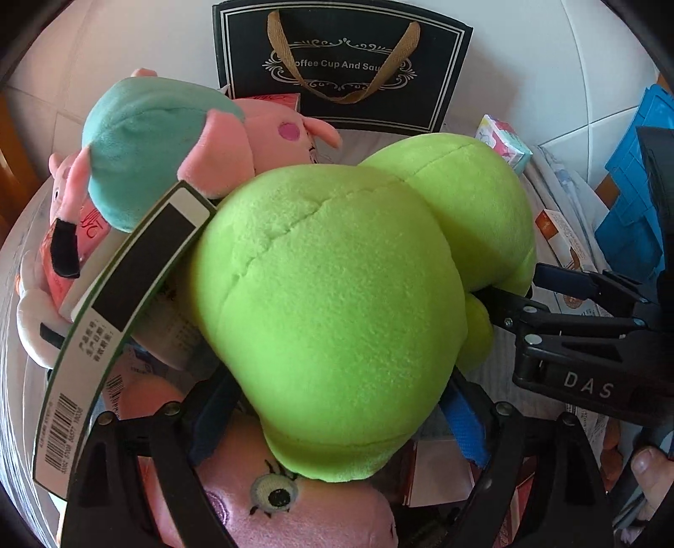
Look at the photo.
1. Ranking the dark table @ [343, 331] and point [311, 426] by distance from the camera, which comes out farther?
I can't answer that: there isn't a dark table in the photo.
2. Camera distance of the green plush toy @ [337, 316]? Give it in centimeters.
The green plush toy @ [337, 316] lies at roughly 6.5 centimetres from the camera.
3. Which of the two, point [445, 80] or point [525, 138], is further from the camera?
Between point [445, 80] and point [525, 138], the more distant from the lens is point [525, 138].
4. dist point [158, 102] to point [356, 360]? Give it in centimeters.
Going straight from point [158, 102] to point [356, 360] covers 16.4 centimetres.
